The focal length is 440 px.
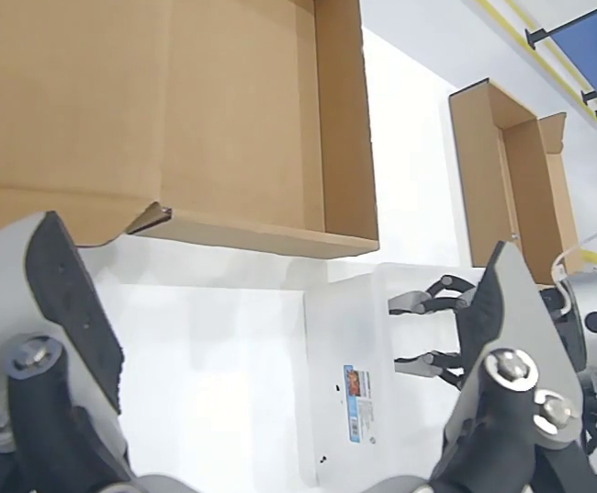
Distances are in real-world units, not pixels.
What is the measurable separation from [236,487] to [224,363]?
0.093 m

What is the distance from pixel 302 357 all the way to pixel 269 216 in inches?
5.24

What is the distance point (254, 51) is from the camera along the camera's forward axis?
0.430 metres

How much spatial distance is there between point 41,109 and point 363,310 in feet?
0.884

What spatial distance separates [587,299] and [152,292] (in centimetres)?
31.6

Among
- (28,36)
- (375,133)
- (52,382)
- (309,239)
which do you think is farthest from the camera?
(375,133)

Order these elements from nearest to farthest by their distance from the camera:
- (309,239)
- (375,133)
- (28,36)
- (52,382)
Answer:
(52,382), (28,36), (309,239), (375,133)

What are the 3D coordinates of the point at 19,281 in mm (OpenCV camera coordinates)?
(-55, 7, 83)

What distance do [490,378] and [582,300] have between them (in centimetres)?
29.6

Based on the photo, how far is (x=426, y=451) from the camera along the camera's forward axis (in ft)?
1.710

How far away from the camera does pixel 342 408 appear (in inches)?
14.59

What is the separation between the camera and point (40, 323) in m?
0.082

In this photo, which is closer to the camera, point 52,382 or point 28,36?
point 52,382

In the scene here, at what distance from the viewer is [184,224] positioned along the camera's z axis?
282 mm

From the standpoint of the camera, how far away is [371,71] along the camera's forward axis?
574 millimetres

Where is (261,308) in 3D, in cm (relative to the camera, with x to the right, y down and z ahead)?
(-3.2, 5.4, 38.5)

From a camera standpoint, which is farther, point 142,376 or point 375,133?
point 375,133

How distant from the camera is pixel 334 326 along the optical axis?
0.385m

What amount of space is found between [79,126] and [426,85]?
0.572m

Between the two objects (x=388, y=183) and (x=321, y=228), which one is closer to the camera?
(x=321, y=228)

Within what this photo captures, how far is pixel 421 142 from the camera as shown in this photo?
2.097 feet

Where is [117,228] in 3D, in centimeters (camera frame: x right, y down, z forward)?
(-9.5, -0.9, 22.5)

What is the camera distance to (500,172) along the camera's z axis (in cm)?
65.5
